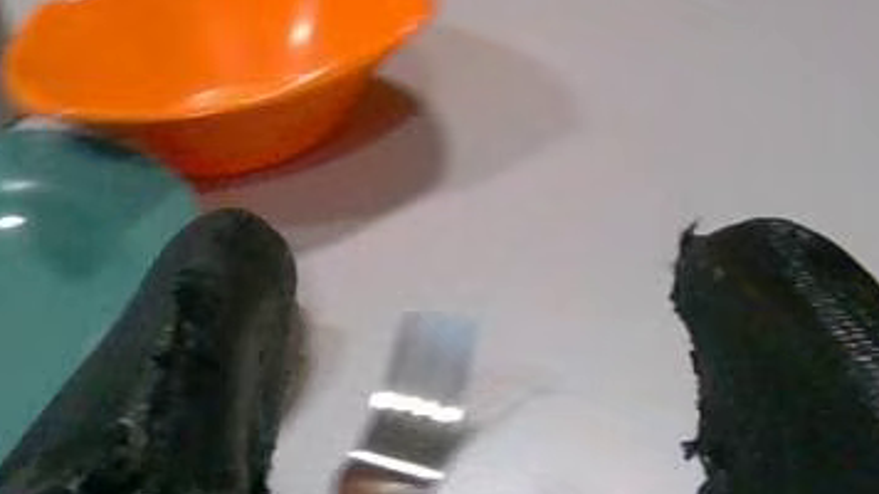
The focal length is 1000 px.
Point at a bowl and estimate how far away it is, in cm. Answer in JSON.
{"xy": [228, 62], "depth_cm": 48.6}
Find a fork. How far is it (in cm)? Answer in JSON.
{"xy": [413, 428], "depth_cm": 28.3}
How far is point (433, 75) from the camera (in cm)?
47.2
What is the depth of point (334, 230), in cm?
37.7
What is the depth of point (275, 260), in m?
0.092
